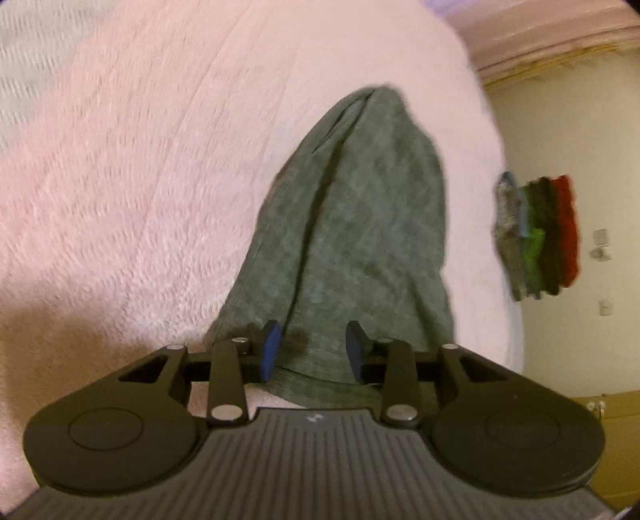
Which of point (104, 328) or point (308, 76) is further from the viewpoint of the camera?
point (308, 76)

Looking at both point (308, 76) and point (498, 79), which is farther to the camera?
point (498, 79)

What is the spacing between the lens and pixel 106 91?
0.130m

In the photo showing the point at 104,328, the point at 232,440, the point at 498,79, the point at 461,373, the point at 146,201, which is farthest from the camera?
the point at 498,79

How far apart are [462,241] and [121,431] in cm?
50.9

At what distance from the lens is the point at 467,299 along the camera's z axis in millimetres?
446

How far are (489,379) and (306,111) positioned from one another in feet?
0.844

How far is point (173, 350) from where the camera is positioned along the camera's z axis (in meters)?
0.091

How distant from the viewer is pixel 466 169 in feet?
1.830

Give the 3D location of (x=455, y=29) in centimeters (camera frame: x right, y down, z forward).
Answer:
(65.5, -114.4, 103.5)

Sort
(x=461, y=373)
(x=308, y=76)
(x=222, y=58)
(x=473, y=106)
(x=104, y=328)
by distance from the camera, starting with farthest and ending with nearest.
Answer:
(x=473, y=106) > (x=308, y=76) > (x=222, y=58) > (x=104, y=328) > (x=461, y=373)

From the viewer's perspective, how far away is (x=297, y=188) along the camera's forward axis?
22.1 cm

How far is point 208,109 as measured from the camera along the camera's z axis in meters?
0.184

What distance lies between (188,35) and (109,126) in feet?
0.374

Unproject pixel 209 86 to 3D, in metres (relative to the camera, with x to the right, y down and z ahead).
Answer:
(-0.085, -0.132, 0.186)

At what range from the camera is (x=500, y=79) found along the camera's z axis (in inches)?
50.67

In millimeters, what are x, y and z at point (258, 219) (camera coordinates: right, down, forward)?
(-44, -29, 202)

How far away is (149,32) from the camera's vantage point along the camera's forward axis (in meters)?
0.150

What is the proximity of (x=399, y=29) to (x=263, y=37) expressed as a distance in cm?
44.1

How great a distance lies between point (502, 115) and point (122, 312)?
1.983 metres

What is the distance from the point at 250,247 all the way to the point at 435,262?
244 mm

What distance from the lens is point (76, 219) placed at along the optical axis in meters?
0.118

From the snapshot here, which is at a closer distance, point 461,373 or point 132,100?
point 461,373
